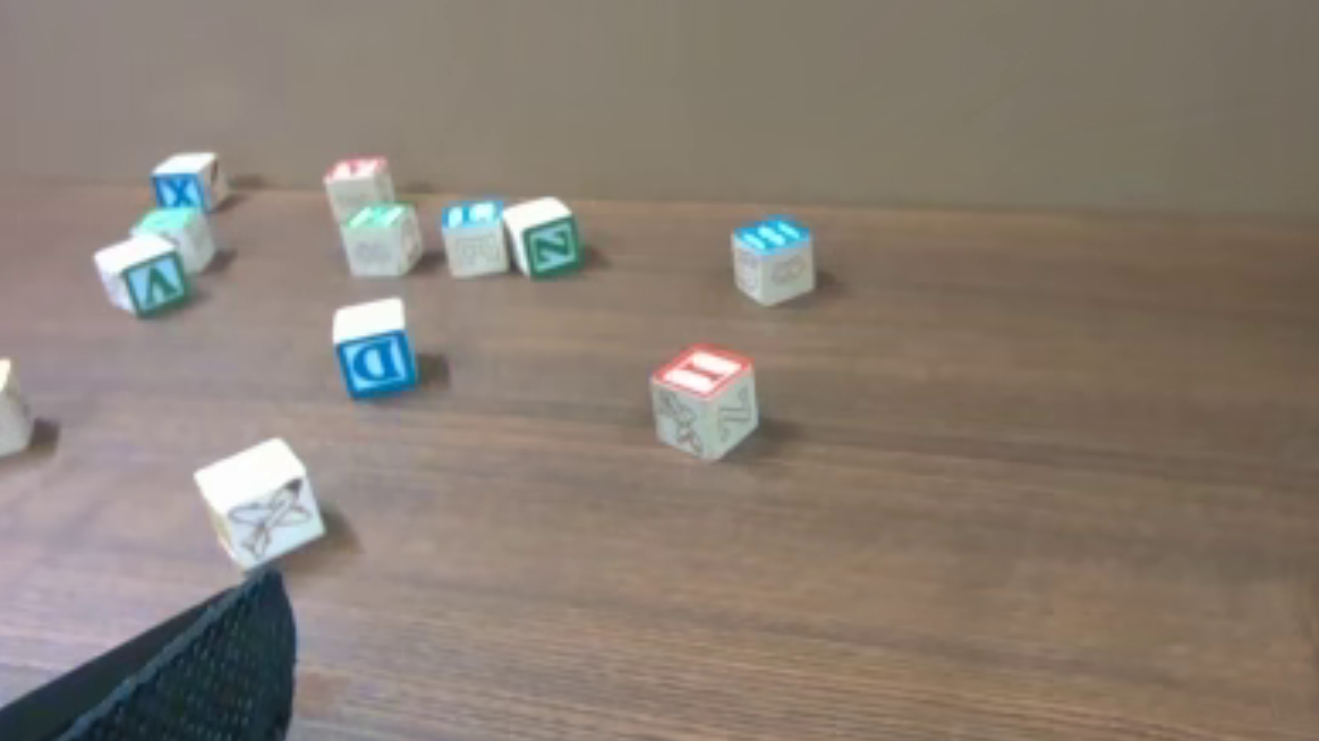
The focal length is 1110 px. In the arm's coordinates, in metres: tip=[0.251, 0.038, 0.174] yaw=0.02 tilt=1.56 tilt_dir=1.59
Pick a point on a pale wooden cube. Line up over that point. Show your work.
Pale wooden cube: at (260, 494)
Where the gripper would land: below the picture
Error right in the picture ~ -0.203 m
Error up in the picture ~ 0.229 m
Picture right, in the arm's axes = (cos(yaw), sin(yaw)) = (cos(0.02), sin(0.02)) = (1.000, 0.020)
Picture up, in the arm's axes = (-sin(yaw), cos(yaw)) = (-0.020, 1.000)
Move = error right * picture right + error up * picture up = -0.203 * (1.000, 0.020) + 0.229 * (-0.020, 1.000) = (-0.208, 0.225) m
New position = tip + move = (0.251, 0.038) + (-0.208, 0.225) = (0.043, 0.263) m
Distance to move = sqrt((-0.208)**2 + 0.225**2) = 0.306 m
Lined up before the move (within 0.02 m)? 0.306 >= 0.02, so no
